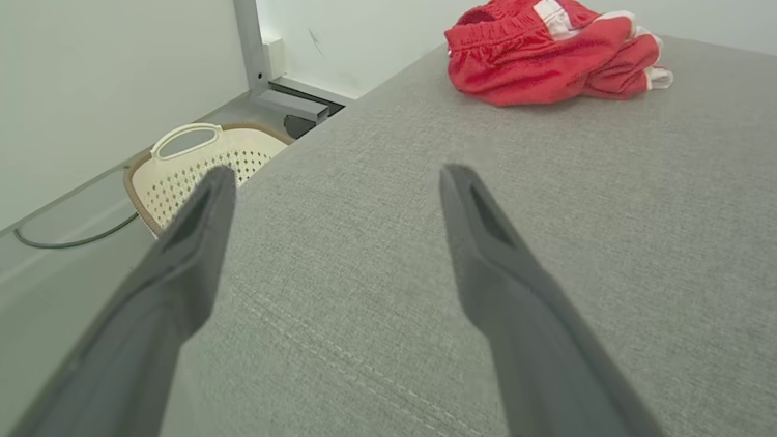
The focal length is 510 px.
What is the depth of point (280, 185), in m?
0.365
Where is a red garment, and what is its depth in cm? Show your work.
Position in the image: (550, 49)
Edges: (449, 54), (657, 37)
Size in the image = √((657 − 449)² + (54 − 37)²) = 209 px
Real size ≈ 14.9 cm
Depth = focal length × real size / size in the image = 510 × 14.9 / 209 = 36.4 cm
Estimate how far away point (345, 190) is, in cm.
34.0
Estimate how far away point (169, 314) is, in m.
0.076
